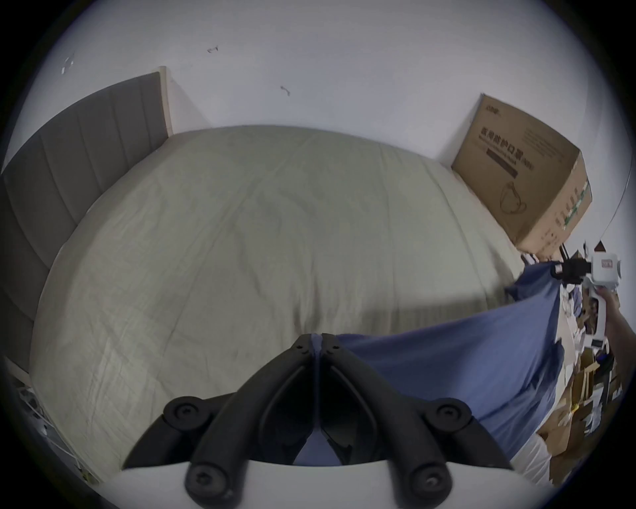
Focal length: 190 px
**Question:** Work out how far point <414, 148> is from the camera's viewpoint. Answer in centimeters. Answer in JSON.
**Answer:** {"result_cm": 77.2}

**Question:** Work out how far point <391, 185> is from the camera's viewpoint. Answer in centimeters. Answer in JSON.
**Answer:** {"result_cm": 45.9}

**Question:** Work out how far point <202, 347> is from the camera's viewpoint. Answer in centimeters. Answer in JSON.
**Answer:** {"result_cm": 17.1}

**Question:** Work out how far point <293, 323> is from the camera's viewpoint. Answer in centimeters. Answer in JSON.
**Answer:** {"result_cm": 20.8}

